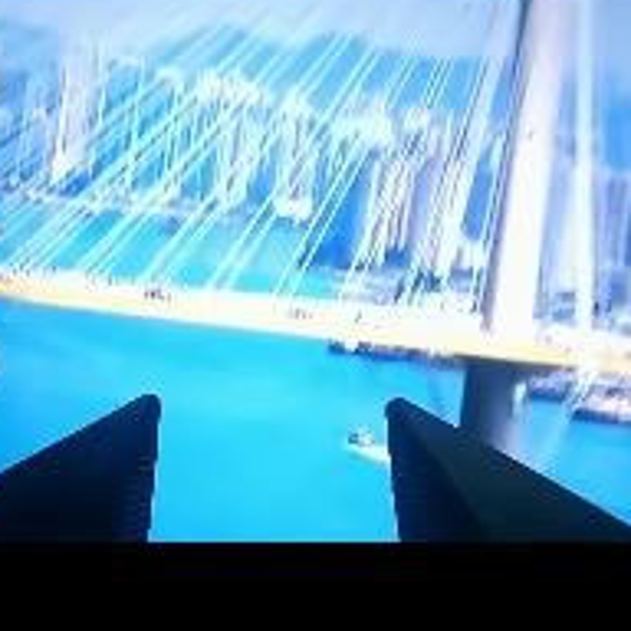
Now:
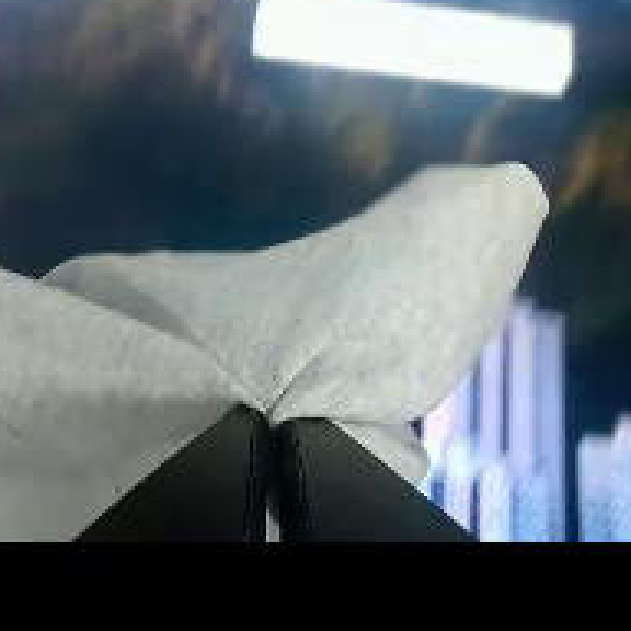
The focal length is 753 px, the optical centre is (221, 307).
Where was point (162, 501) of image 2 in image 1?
on the gripper
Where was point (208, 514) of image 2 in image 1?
on the gripper
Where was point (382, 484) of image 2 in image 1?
on the gripper
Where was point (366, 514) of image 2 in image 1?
on the gripper
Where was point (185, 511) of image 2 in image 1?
on the gripper
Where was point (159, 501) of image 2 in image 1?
on the gripper
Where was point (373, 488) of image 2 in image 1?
on the gripper
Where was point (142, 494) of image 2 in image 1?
on the gripper
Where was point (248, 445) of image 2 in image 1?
on the gripper
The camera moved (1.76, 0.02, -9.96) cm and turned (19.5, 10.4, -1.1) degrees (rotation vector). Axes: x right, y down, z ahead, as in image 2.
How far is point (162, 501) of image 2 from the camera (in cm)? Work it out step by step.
Same point in image 1: it moves with the camera, so can't triangulate
Estimated depth ≈ 11.0 cm
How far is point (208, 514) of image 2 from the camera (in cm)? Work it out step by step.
Same point in image 1: it moves with the camera, so can't triangulate
Estimated depth ≈ 10.7 cm
